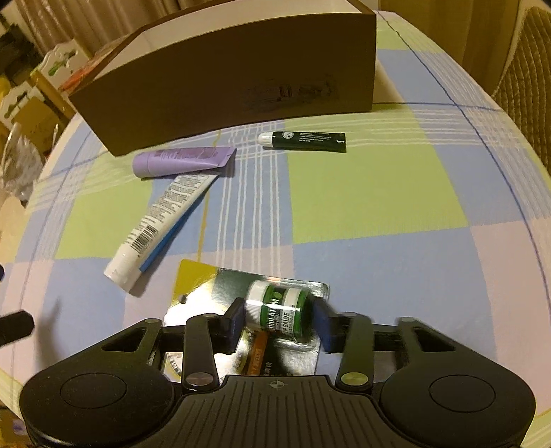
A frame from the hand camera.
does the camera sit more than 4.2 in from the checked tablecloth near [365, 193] Yes.
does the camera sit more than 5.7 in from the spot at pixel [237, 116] Yes.
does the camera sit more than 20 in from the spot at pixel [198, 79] No.
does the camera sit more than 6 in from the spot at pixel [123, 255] Yes.
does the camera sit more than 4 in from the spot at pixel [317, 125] Yes.
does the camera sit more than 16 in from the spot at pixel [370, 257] No.
